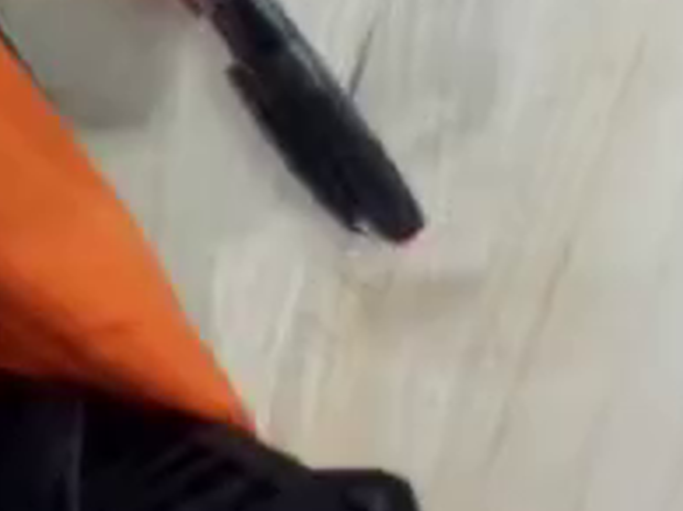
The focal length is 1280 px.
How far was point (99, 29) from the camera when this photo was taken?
252mm

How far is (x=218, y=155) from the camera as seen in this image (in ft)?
0.89

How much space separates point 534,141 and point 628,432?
0.08m

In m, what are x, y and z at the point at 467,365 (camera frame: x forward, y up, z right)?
(0.315, -0.026, 0.028)

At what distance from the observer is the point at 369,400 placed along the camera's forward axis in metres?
0.30

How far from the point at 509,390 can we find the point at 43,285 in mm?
170

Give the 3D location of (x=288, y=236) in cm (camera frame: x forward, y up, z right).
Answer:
(28.4, 0.4, -1.2)

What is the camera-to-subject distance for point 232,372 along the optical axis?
0.29 meters

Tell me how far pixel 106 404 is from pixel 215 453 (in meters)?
0.02

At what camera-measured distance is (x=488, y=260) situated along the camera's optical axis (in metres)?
0.31

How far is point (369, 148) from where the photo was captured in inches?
10.90

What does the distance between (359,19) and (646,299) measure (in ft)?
0.35

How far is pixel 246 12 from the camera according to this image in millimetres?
259

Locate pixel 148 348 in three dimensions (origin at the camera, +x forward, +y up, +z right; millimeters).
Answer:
(183, -13, -27)

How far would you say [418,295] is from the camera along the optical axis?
30.4 centimetres

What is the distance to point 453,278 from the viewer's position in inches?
12.08

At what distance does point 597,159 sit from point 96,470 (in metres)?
0.18
